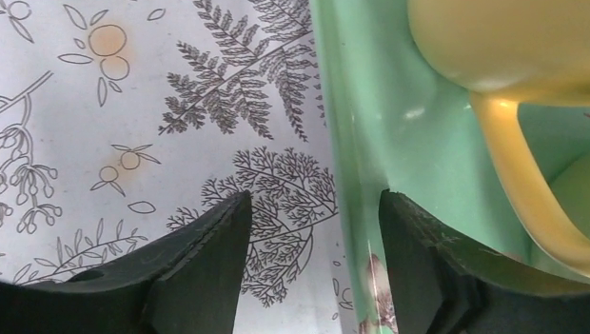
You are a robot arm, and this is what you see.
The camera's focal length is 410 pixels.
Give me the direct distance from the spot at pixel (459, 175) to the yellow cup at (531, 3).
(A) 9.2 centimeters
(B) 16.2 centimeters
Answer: (A)
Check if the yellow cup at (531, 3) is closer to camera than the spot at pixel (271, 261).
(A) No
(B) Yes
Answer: (B)
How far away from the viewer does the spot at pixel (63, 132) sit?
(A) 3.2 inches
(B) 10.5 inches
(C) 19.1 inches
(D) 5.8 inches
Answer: (D)
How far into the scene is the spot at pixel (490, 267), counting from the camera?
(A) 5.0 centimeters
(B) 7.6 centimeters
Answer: (B)
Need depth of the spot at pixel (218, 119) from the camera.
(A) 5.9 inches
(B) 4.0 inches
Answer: (A)
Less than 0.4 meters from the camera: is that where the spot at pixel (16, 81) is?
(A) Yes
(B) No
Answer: (A)
